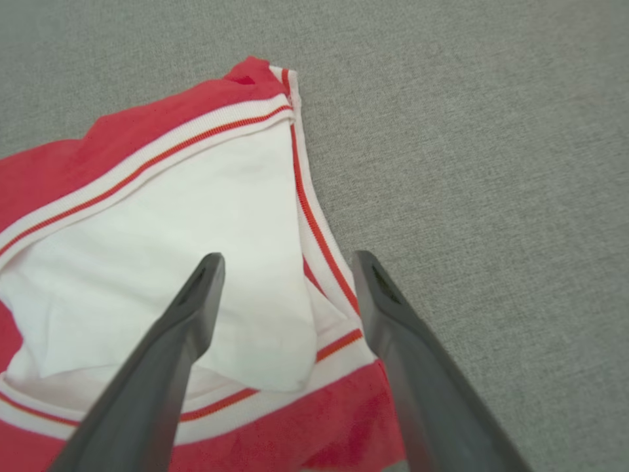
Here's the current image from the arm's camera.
Prompt: From where this photo was taken, how far away is pixel x=113, y=158?
Response: 13.9 centimetres.

Prompt: Looking at this photo, what's the depth of pixel x=493, y=190?
Response: 16.1 centimetres.

Prompt: Distance between pixel x=459, y=321 and pixel x=493, y=190 please
Response: 6.4 centimetres.

Prompt: How far away does pixel x=304, y=136 sit from the point where this was shot?
Response: 15.7 centimetres.

Prompt: Find the distance between pixel x=16, y=342 and the camera.
Response: 13.0 centimetres.

Prompt: i need the depth for pixel x=607, y=319
Response: 14.8 centimetres.

Prompt: Give an estimate of the distance between pixel x=16, y=342 and pixel x=6, y=367.
Response: 1.2 centimetres.

